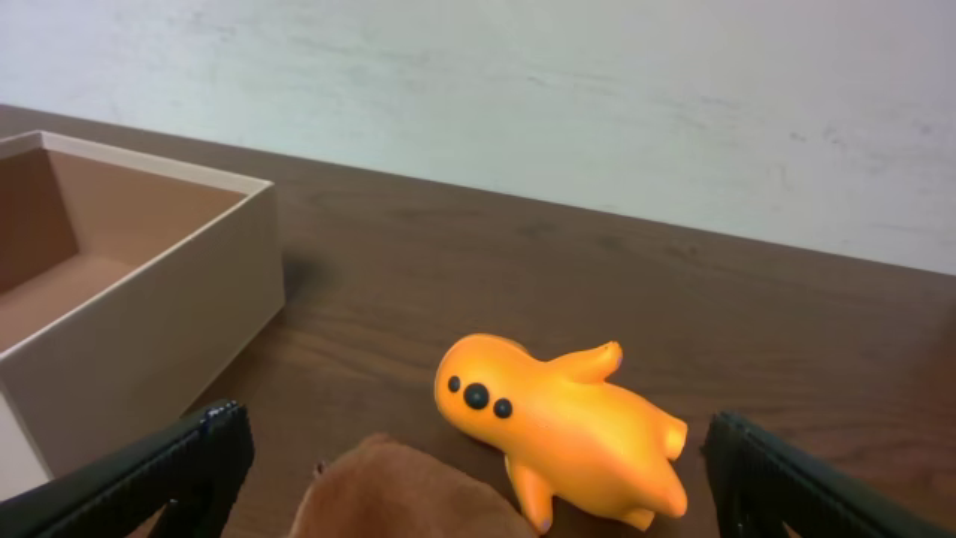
[request] How far is the brown soft toy at (410, 493) from the end of the gripper fingers, in cm?
[reply] 11.4 cm
